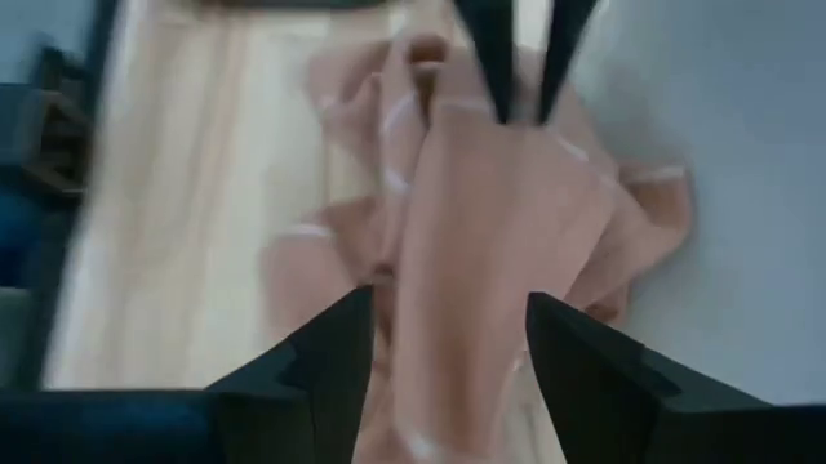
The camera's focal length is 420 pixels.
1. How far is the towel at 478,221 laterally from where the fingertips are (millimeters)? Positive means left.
-22
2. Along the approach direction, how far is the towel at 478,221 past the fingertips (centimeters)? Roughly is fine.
11
